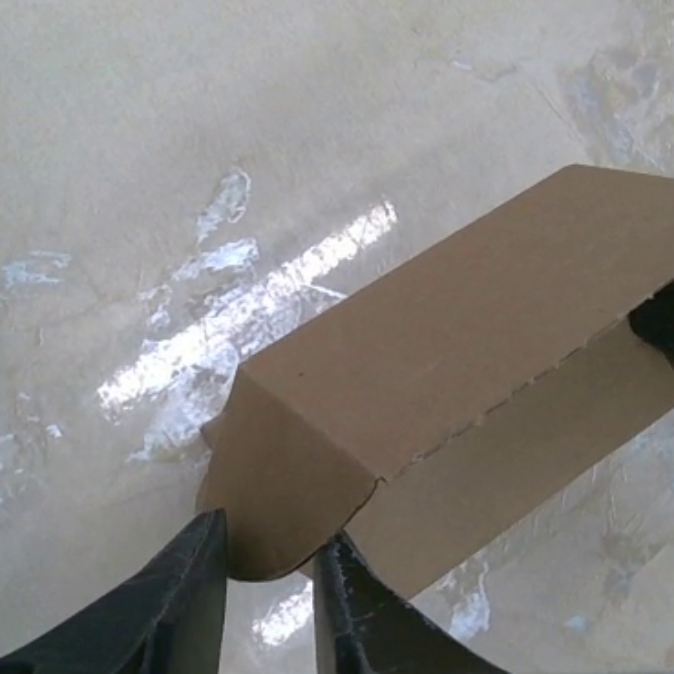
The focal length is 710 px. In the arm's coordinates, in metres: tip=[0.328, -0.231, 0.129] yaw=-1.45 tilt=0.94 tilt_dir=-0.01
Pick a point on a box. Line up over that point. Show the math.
Box: pixel (424, 413)
Going straight down, the gripper lands at: (268, 528)
Error right in the image ≈ 0.024 m
Error up in the image ≈ 0.022 m
Image right, in the arm's axes = (cos(yaw), sin(yaw)) = (cos(-1.45), sin(-1.45)) = (0.121, -0.993)
Image up, in the arm's axes = (-sin(yaw), cos(yaw)) = (0.993, 0.121)
Move = error right · image right + error up · image up = 0.024 · (0.121, -0.993) + 0.022 · (0.993, 0.121) = (0.025, -0.021) m
Target = tip + move = (0.328, -0.231) + (0.025, -0.021) = (0.353, -0.252) m
Distance to move = √(0.025² + (-0.021)²) = 0.033 m
Lined up to begin with (within 0.02 m)? 0.033 ≥ 0.02, so no
